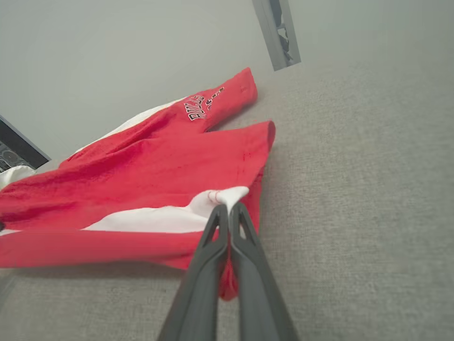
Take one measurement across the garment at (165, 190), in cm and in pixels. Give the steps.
Real size ~ 23.8 cm
Endpoints: (19, 267), (273, 135)
Size in the image = sqrt((273 - 19)**2 + (267 - 135)**2) = 286 px
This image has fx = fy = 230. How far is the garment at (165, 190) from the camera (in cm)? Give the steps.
Depth = focal length * real size / size in the image = 230 * 23.8 / 286 = 19.1 cm
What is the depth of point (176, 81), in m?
0.672
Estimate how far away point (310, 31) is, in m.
0.540
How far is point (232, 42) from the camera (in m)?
0.579
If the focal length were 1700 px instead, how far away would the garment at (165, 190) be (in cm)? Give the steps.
Depth = focal length * real size / size in the image = 1700 * 23.8 / 286 = 141.5 cm
